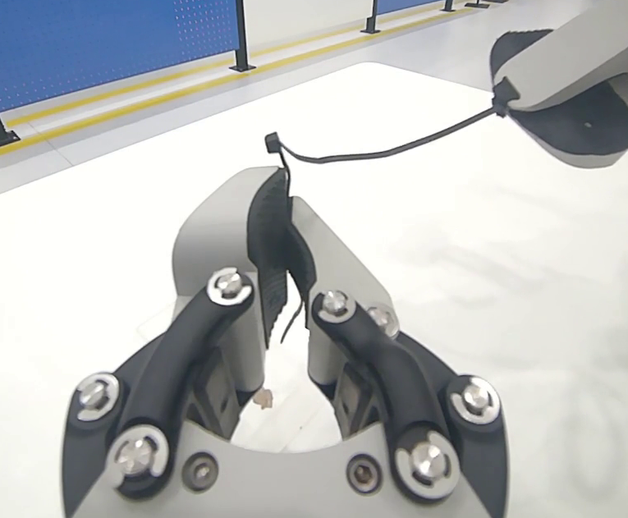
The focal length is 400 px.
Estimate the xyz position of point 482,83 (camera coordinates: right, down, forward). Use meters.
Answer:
(0.944, -0.975, 2.144)

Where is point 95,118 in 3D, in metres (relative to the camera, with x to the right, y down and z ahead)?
(-1.034, -0.655, 1.690)

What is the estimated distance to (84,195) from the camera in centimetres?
38.4

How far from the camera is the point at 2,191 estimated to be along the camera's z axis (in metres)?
1.289

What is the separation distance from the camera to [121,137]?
1.569 metres

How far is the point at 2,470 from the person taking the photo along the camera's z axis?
202mm

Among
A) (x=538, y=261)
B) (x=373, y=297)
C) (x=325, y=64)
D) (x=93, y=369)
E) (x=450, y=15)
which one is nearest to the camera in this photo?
(x=373, y=297)

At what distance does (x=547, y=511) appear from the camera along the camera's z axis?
0.680 feet

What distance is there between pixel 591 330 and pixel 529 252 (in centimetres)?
7.8

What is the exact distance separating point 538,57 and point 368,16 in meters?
3.280

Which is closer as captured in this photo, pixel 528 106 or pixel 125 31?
pixel 528 106

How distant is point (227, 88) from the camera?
2.041 m

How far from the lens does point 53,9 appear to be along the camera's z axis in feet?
4.623

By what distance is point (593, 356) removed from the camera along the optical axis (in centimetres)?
27.1

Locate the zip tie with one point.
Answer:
(378, 155)

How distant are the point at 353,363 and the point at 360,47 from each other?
9.872 ft

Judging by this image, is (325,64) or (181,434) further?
(325,64)

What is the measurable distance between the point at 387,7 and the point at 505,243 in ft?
10.874
